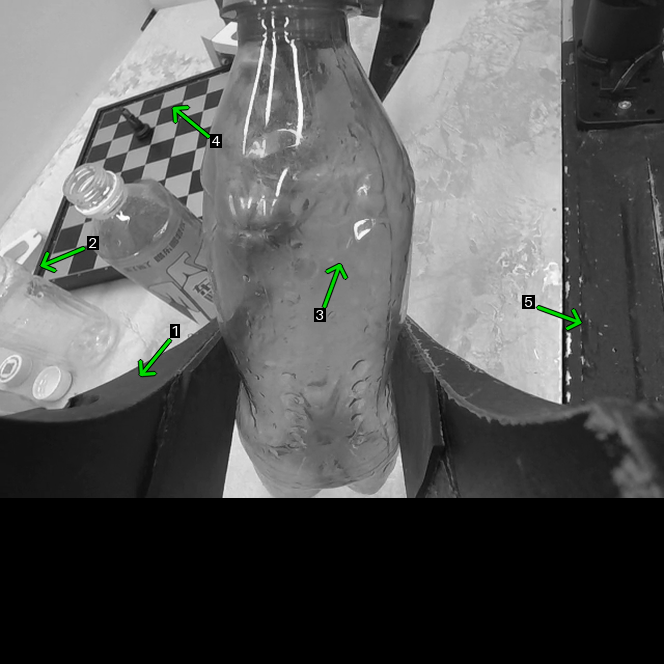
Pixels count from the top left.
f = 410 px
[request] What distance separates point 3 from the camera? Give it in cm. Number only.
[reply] 9.1
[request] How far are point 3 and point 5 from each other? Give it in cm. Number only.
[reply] 26.5
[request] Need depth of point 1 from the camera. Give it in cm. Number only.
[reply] 8.8
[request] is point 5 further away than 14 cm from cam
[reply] Yep
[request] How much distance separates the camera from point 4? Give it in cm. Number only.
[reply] 54.8
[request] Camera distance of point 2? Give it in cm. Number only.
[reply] 46.3
